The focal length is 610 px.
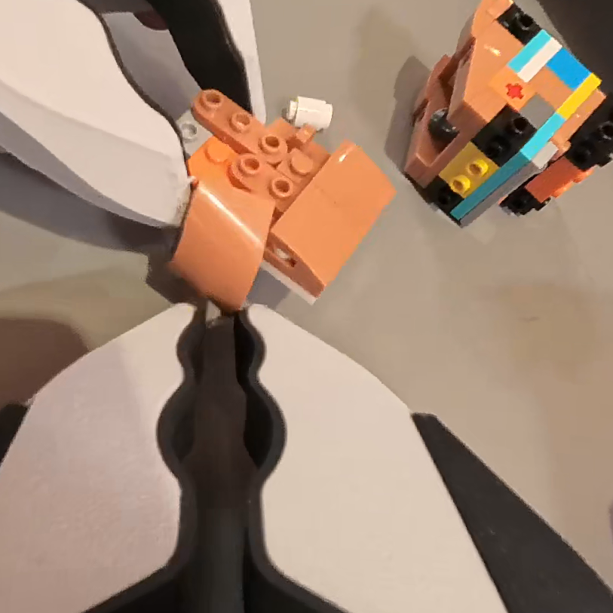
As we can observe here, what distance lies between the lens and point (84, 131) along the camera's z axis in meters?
0.102

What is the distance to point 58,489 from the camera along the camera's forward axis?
0.075 meters

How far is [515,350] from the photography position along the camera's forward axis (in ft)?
0.574

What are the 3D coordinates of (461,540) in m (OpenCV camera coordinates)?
(0.019, 0.030, 0.077)

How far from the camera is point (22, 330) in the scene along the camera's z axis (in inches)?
5.42

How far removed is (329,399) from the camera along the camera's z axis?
3.91 inches

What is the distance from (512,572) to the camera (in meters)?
0.073

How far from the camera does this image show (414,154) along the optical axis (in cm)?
17.5

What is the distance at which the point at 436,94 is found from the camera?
7.12 inches

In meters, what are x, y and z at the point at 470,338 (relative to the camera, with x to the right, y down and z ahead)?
(0.042, 0.010, 0.172)

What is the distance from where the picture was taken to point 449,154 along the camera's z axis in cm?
16.6
